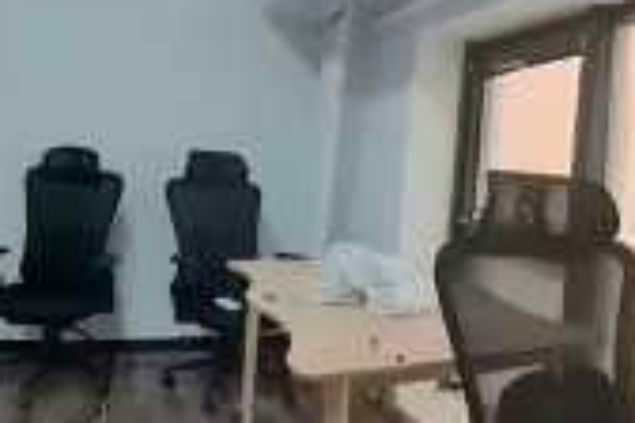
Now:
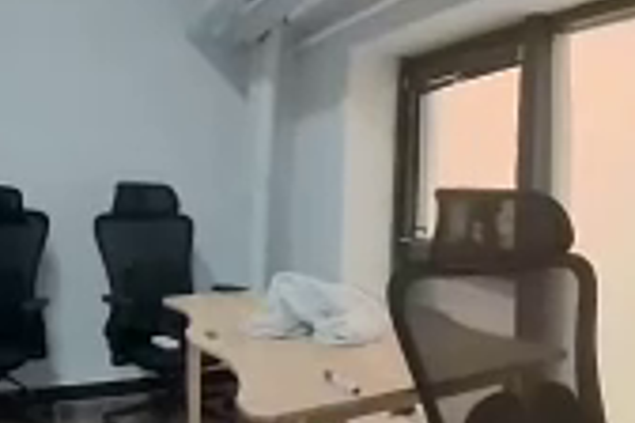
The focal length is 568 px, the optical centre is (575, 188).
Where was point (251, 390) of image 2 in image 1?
[302, 352]
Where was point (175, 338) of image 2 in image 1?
[237, 299]
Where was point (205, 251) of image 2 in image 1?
[272, 218]
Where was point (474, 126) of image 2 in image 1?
[533, 111]
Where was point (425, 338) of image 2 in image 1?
[469, 314]
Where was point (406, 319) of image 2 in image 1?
[451, 295]
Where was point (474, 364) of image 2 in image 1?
[515, 342]
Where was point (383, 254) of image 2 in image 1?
[441, 231]
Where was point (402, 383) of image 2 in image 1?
[444, 354]
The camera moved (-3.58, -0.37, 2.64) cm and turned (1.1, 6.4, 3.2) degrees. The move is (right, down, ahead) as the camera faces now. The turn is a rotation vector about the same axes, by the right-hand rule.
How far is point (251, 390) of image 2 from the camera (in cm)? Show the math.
In image 1: (302, 352)
Lens distortion: too large to triangulate
Depth ≈ 102.7 cm
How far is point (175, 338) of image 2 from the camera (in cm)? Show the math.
In image 1: (237, 299)
Lens distortion: too large to triangulate
Depth ≈ 215.0 cm
